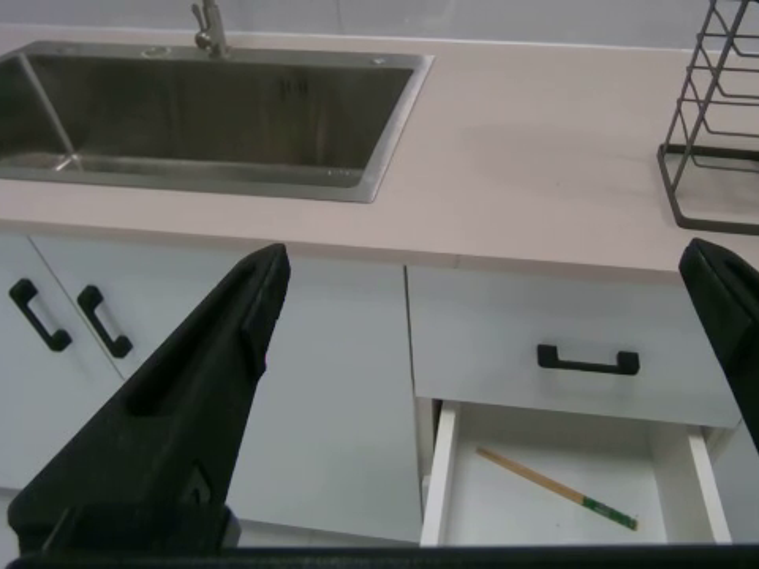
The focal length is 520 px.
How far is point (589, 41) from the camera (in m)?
0.886
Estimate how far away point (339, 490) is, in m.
0.778
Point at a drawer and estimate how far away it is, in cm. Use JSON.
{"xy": [634, 463], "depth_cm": 73.8}
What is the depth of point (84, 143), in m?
0.924
